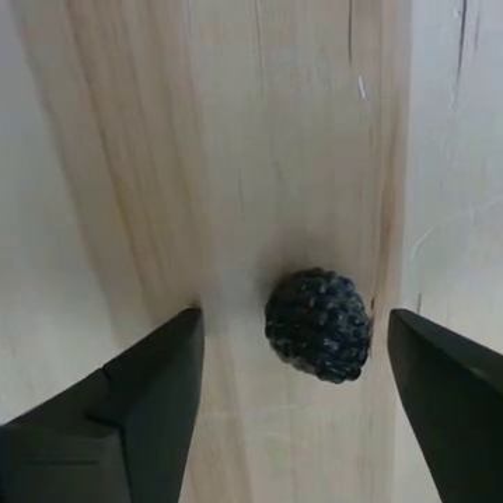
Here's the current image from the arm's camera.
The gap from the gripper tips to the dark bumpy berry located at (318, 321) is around 16 mm.
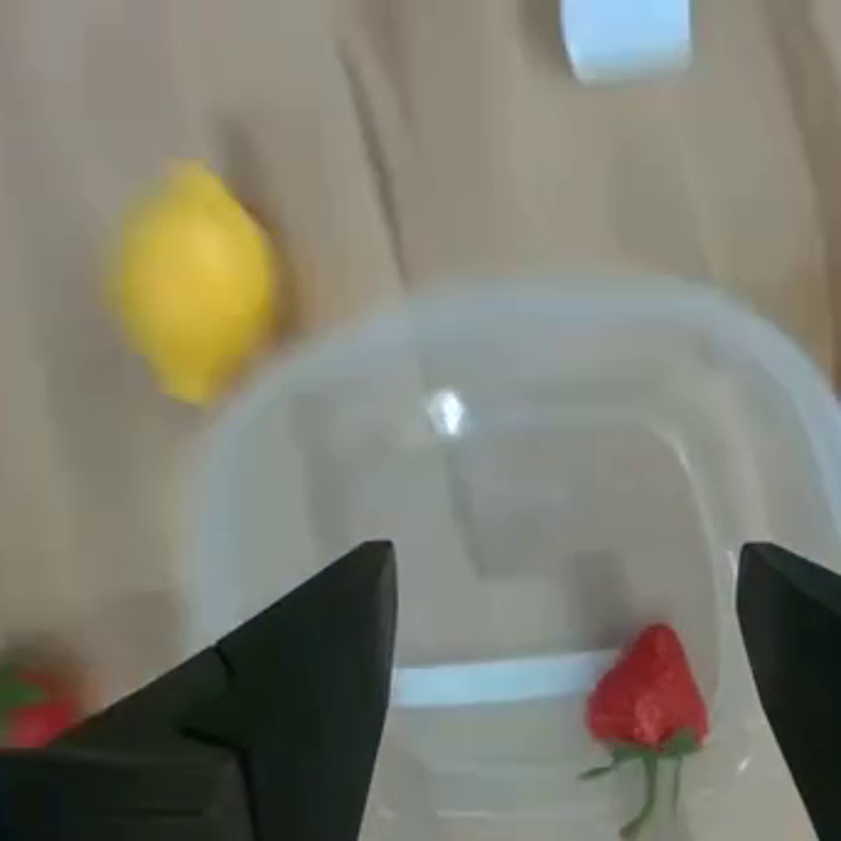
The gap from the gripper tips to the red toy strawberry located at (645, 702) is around 123 mm.
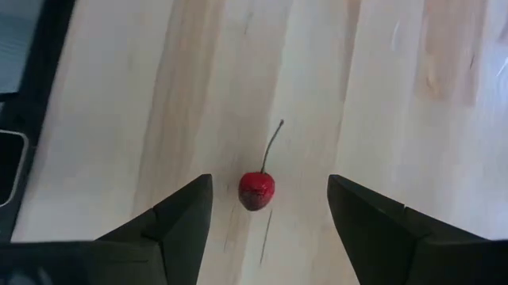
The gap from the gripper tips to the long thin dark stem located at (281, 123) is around 68 mm.
